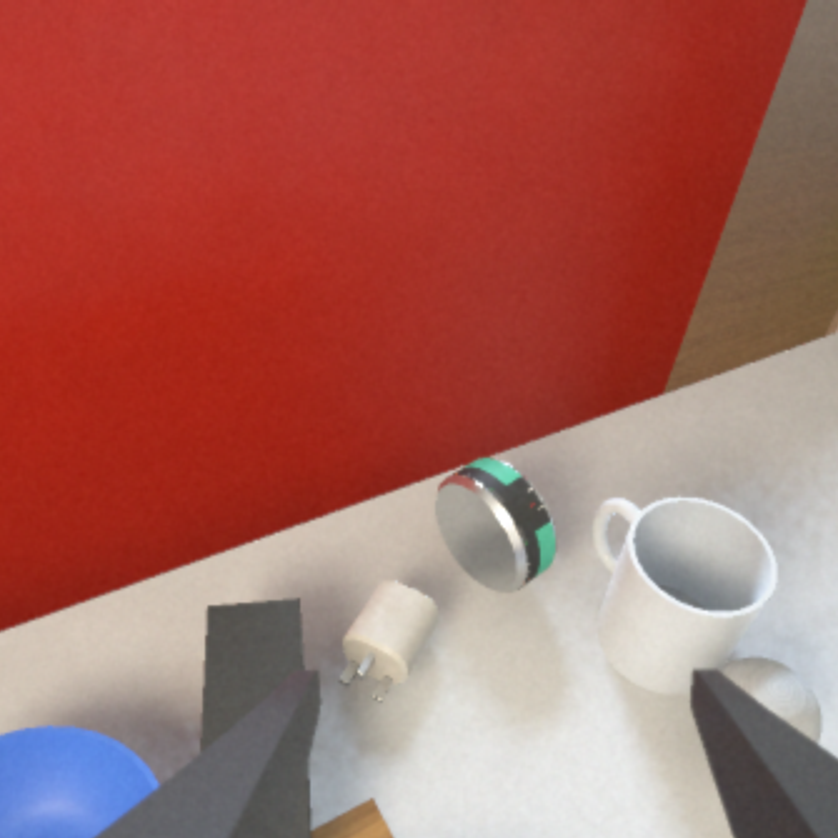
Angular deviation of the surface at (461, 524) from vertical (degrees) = 0
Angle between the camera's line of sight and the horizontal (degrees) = 43
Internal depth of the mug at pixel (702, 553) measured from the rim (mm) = 85
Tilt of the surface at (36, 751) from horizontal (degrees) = 64
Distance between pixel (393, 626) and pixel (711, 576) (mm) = 212
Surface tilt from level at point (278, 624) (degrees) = 0
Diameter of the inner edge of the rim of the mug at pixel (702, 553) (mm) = 81
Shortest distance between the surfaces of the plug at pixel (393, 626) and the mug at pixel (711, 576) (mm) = 105
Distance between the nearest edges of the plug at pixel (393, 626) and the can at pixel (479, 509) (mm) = 46
